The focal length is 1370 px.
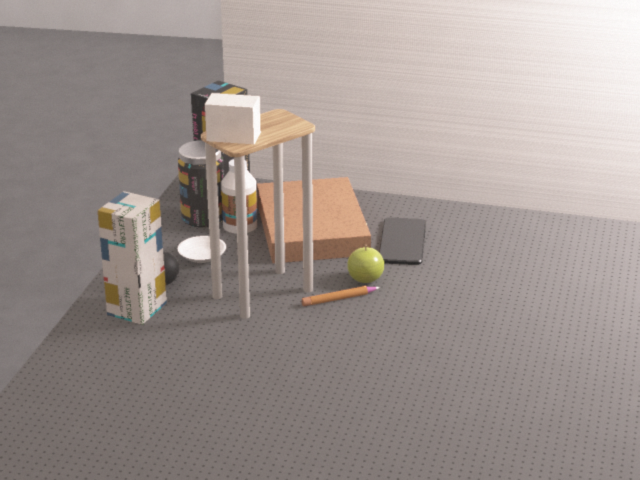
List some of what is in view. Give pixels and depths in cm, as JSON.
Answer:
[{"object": "block", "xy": [232, 118], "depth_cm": 200.1}, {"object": "jar", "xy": [197, 183], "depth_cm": 234.8}]

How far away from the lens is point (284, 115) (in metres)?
2.108

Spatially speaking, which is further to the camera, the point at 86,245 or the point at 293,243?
the point at 86,245

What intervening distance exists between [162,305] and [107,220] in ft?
0.610

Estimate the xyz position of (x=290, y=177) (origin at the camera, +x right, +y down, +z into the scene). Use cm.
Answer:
(-6.2, -13.2, 289.1)

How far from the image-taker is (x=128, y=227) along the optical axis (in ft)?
6.693

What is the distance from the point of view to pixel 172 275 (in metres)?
2.197

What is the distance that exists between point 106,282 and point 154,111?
2.470 meters

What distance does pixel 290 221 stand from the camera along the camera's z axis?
2330 millimetres

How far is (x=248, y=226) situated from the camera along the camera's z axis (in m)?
2.374

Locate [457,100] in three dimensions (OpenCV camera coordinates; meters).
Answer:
(0.273, -0.277, 2.709)

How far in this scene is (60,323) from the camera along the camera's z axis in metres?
2.123

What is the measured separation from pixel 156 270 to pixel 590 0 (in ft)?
3.278

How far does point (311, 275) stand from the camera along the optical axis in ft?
7.179

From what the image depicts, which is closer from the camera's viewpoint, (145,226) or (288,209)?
(145,226)

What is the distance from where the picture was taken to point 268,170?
114.06 inches

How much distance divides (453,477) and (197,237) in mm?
733

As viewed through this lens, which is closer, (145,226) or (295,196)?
(145,226)
